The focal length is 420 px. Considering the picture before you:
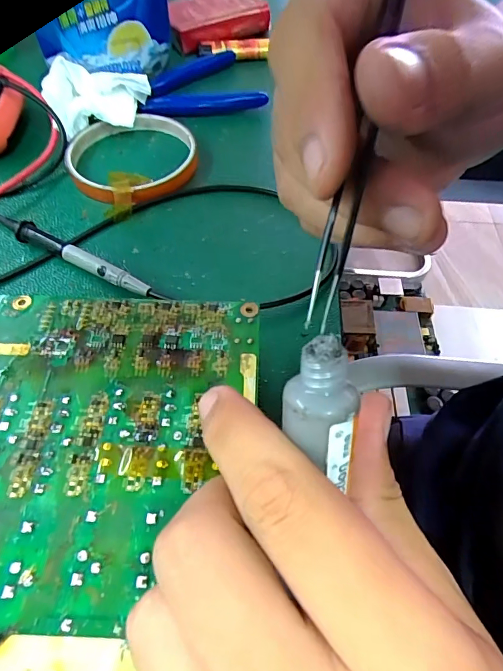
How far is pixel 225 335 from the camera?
0.168 m

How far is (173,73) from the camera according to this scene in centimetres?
34.0

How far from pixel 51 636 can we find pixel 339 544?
89 mm

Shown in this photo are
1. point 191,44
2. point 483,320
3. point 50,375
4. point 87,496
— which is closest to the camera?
point 87,496

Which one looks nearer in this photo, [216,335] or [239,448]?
[239,448]

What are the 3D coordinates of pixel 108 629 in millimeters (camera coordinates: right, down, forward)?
(-39, 80, 115)

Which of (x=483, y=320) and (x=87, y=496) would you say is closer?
(x=87, y=496)

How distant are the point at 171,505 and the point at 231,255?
14.6cm

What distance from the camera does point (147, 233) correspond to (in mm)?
246

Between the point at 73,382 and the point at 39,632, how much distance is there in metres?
0.076

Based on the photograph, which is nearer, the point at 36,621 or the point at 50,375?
the point at 36,621

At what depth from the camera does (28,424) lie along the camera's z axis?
0.482 ft

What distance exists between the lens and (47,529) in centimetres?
12.9

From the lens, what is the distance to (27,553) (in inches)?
4.92

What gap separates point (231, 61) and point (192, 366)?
1.003 feet

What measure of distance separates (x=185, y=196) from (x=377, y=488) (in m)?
0.211

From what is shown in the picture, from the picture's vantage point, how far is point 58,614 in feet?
0.383

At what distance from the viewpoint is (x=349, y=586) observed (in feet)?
0.258

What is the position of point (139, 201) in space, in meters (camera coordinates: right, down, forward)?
(-0.068, -0.082, 0.257)

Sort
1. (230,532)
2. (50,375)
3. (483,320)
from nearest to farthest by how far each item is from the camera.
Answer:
1. (230,532)
2. (50,375)
3. (483,320)

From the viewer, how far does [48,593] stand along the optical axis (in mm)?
119

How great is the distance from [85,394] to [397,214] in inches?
4.72

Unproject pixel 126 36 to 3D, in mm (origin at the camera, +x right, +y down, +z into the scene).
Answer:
(-90, -216, 303)
